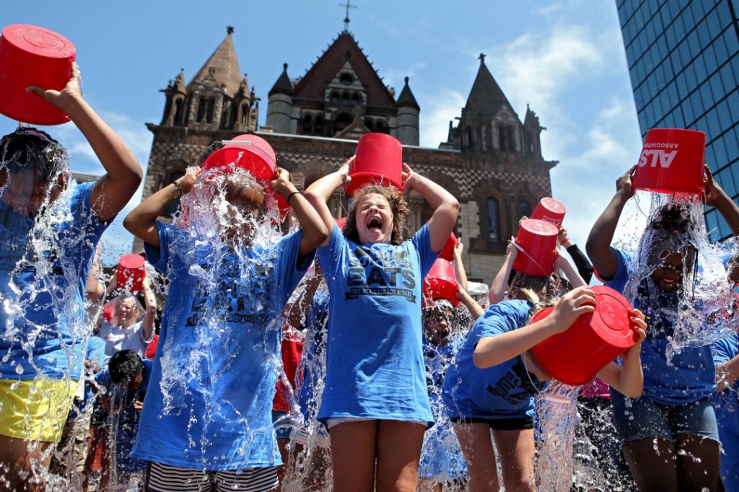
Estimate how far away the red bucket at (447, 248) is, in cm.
489.5
